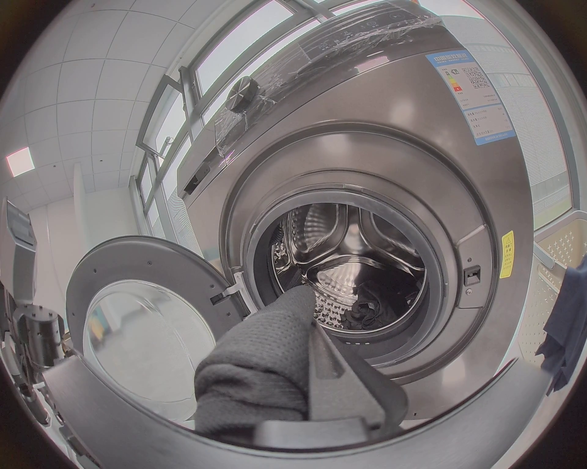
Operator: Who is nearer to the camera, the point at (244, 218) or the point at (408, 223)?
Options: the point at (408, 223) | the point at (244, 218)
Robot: the point at (408, 223)
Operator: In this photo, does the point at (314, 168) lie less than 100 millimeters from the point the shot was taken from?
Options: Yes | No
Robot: No
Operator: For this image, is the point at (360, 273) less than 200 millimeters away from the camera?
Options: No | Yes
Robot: No
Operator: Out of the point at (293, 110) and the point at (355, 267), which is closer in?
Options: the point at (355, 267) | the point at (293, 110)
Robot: the point at (293, 110)
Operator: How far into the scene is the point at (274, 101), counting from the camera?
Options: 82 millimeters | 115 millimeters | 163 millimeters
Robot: 163 millimeters
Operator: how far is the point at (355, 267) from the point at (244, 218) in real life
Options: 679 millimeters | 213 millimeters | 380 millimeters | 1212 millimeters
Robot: 380 millimeters
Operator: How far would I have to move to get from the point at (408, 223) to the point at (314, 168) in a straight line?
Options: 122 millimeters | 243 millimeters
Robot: 122 millimeters
